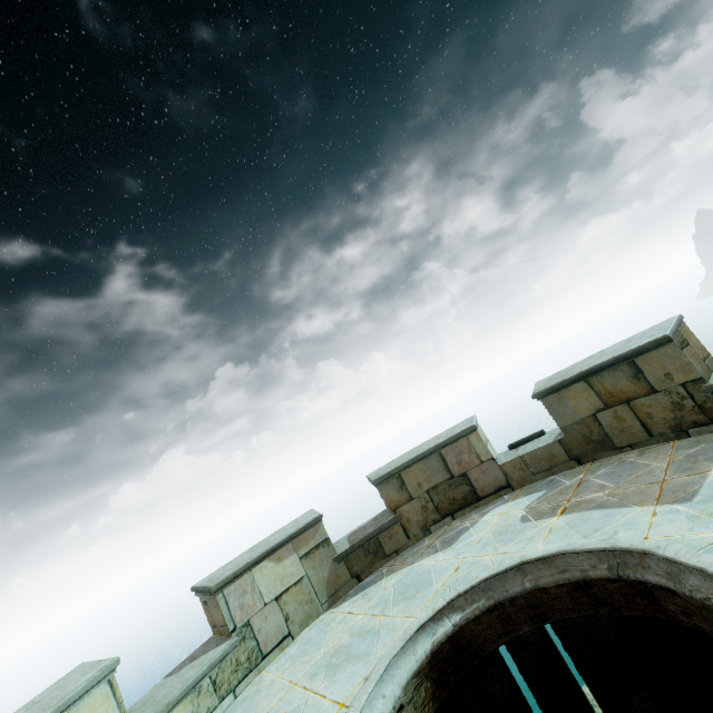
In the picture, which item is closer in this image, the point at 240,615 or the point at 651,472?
the point at 651,472

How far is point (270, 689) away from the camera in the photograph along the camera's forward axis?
473 centimetres

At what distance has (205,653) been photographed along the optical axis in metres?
5.20

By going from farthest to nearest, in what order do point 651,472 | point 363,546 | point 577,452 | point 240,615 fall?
1. point 363,546
2. point 577,452
3. point 240,615
4. point 651,472

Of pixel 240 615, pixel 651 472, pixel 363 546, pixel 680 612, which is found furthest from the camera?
pixel 363 546

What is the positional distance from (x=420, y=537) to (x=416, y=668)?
3.28 meters

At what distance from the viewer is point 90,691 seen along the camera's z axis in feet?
12.9

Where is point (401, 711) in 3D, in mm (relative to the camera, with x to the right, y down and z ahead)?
(454, 3571, 3588)

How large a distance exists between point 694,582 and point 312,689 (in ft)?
13.4

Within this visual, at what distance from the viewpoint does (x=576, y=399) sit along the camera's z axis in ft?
19.8

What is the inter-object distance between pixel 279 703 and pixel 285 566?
2059 millimetres

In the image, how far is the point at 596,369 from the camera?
5.68 m

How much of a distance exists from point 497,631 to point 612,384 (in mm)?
3936

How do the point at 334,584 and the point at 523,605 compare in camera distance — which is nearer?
the point at 523,605

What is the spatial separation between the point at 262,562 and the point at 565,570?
4627 millimetres

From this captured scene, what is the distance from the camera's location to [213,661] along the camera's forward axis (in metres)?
4.96

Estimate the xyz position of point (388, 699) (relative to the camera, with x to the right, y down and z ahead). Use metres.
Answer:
(0.32, 3.41, 3.55)

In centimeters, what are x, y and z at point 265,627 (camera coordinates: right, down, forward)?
(-144, 431, 566)

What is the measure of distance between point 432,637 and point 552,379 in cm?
458

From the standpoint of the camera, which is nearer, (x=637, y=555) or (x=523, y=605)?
(x=637, y=555)

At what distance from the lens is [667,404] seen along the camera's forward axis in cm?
511

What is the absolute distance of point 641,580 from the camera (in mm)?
3395

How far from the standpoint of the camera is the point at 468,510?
7.04 meters
